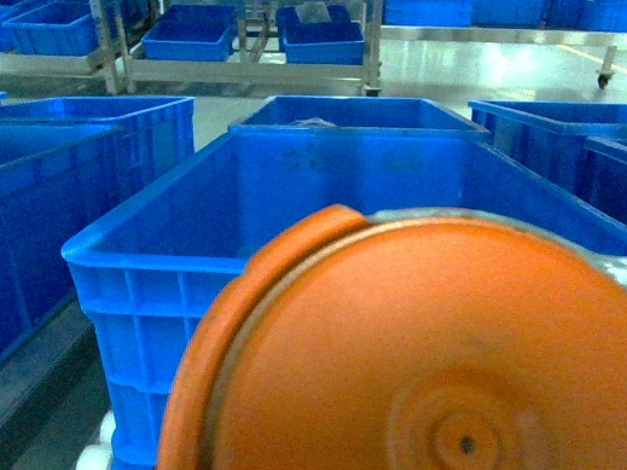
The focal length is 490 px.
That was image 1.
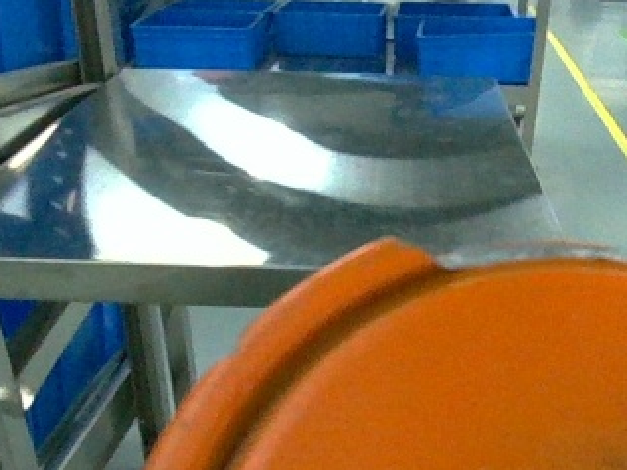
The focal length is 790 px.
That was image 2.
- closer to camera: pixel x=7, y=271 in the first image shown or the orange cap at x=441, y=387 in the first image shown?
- The orange cap at x=441, y=387 in the first image shown, it seems.
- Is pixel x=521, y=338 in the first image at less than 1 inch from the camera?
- no
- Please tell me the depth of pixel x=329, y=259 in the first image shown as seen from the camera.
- That's 3.3 inches.
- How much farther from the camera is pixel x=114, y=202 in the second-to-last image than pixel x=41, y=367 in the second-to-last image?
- Roughly 10.3 inches.
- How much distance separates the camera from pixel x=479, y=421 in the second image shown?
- Roughly 3.9 inches from the viewpoint.
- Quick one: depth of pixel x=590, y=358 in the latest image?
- 4.0 inches from the camera.
